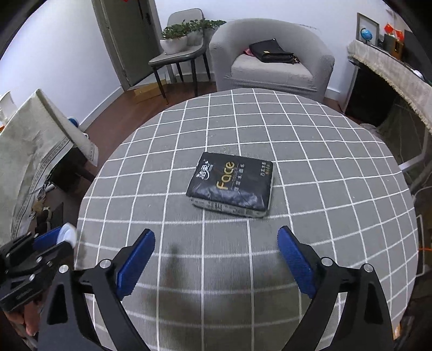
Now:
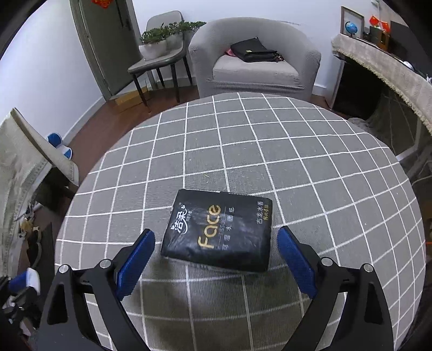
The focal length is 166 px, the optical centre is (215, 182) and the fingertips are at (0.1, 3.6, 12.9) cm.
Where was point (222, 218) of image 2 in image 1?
[235, 170]
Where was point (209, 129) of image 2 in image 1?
[227, 115]
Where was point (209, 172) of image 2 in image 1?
[226, 145]
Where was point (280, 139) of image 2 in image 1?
[284, 126]
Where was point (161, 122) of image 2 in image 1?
[187, 108]
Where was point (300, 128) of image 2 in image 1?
[303, 120]
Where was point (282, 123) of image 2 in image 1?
[287, 115]
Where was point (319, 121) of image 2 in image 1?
[320, 116]
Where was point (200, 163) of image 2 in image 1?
[219, 140]
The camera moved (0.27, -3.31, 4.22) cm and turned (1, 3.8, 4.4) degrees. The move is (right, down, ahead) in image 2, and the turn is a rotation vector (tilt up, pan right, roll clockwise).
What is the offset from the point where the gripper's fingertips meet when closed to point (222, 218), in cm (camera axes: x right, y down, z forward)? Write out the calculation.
Same point in image 1: (235, 170)
Lens distortion: small
Without the rotation = (235, 170) rotated by (-1, -3.8, -4.4) degrees = (223, 172)
Parallax in y = 172 - 218 = -46 px
Pixels from centre = 172 - 182 = -10 px
Depth = (focal length · move down - pixels from centre · move ahead) / parallax = (166 · (-3.31) - (-10) · 4.22) / (-46) = (-549.46 - (-42.2)) / (-46) = -507.26 / (-46) = 11.0 cm
Right of the camera = (x - centre x) · depth / focal length = (222 - 215) · 11.0 / 166 = 0.5 cm
Down from the camera = (y - centre y) · depth / focal length = (218 - 182) · 11.0 / 166 = 2.4 cm
Offset = (right, down, depth) - fingertips = (0.5, 2.4, 11.0) - (0.1, 3.6, 12.9) = (0.4, -1.2, -1.9) cm
Between the fingers? maybe
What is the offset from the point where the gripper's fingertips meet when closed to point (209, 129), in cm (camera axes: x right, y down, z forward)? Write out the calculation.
Same point in image 1: (227, 115)
Lens distortion: too large to triangulate
Depth ≈ 19.8 cm
Right of the camera ≈ -0.8 cm
Down from the camera ≈ -6.5 cm
Offset = (right, down, depth) - fingertips = (-0.8, -6.5, 19.8) - (0.1, 3.6, 12.9) = (-0.9, -10.1, 6.9) cm
Between the fingers? no
